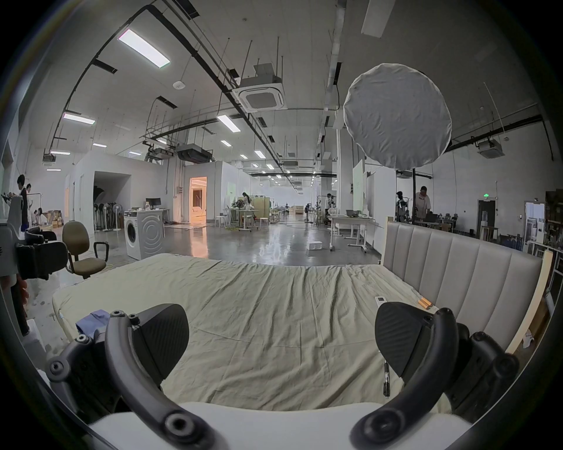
<question>What's the z-distance of the surface at (343, 281) from the camera, in meters? Reply in plain English.</question>
<answer>That's 0.91 m.</answer>
<question>The surface at (184, 226) or the surface at (353, 237), which one's closer? Reply in plain English.</question>
<answer>The surface at (353, 237), I think.</answer>
<question>Could you estimate how far the surface at (231, 97) is from the camera, in meters? Reply in plain English.</question>
<answer>Estimated at 3.20 m.</answer>
<question>If you stretched a string from the surface at (353, 237) straight to the surface at (231, 97), how long would it be, in meters? Reply in plain English.</question>
<answer>Straight line: 5.14 m.</answer>
<question>What's the range from the camera to the surface at (254, 190), in meters? Reply in plain English.</question>
<answer>Roughly 7.98 m.</answer>
